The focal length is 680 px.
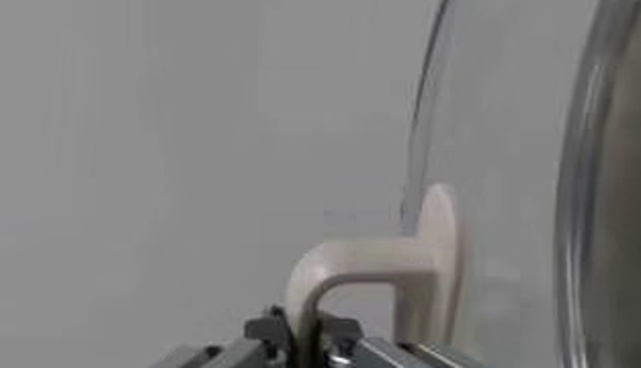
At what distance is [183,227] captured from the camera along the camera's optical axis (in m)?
0.543

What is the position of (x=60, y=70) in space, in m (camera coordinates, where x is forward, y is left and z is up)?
(0.528, 0.211, 0.092)

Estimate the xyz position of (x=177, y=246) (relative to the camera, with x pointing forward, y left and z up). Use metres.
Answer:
(0.544, 0.118, -0.051)

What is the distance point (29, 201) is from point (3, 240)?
4.1cm

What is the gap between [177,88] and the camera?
53.1 cm

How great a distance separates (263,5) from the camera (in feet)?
1.727

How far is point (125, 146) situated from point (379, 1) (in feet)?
0.764

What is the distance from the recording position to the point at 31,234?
54.0 centimetres

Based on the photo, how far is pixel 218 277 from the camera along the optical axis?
1.799 ft

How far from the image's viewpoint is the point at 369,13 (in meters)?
0.529

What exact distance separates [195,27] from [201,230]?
0.534ft

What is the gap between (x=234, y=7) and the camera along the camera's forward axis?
0.526 meters

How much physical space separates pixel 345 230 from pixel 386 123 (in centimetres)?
9.1

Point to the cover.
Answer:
(504, 93)

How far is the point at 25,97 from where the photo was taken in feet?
1.736
